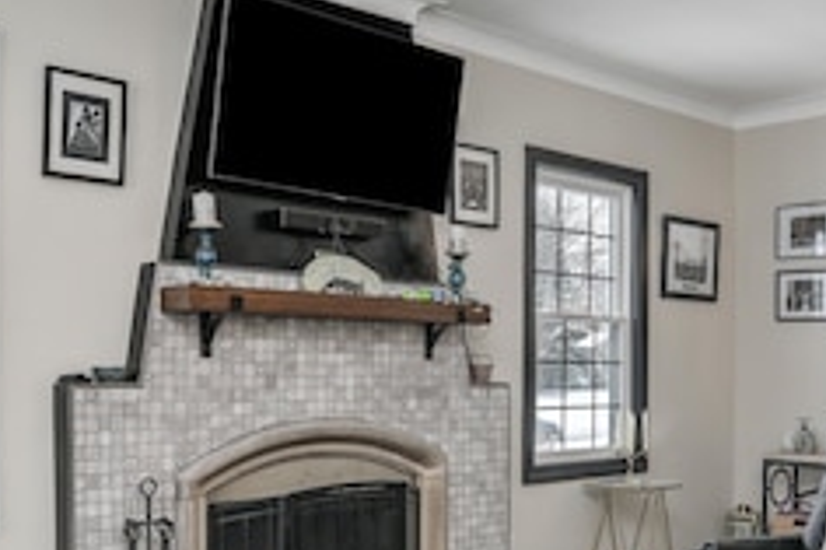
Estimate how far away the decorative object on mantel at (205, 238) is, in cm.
418.6
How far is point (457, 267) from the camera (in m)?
5.082
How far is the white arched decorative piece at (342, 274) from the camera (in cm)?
465.2
